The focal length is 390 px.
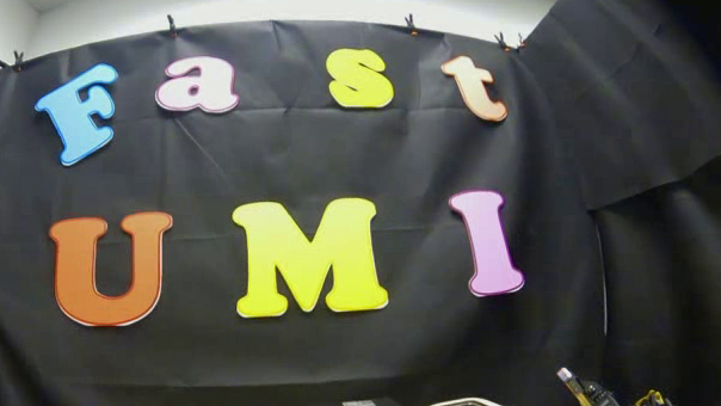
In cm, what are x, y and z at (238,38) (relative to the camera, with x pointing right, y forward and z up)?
(-31.5, 107.4, 60.5)

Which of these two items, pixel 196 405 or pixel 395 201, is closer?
pixel 196 405

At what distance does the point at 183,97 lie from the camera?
36.55 inches

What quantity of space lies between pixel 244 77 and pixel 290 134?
0.826 ft

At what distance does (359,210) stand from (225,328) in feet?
1.46

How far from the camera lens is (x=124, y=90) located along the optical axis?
886 millimetres

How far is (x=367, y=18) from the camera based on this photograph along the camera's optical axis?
4.324 ft

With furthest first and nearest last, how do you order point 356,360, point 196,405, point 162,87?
point 162,87 > point 356,360 > point 196,405

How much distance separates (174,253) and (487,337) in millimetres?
768

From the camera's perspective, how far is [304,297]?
0.79 m

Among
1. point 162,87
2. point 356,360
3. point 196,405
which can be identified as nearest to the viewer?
point 196,405

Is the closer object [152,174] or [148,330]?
[148,330]

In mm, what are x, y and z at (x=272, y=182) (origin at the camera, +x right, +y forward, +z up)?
(-206, 901, 58)

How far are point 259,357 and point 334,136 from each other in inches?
25.54

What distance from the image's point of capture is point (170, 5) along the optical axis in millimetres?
1192

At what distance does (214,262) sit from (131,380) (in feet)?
1.15

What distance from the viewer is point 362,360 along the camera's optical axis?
0.75 metres

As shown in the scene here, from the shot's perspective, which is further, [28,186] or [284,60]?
[284,60]

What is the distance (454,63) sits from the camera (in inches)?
48.08

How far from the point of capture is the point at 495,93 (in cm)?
117.5

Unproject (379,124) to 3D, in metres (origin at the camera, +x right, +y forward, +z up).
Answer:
(0.065, 1.060, 0.246)

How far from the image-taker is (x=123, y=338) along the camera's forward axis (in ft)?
2.08

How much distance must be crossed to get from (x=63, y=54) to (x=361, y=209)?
3.452 feet
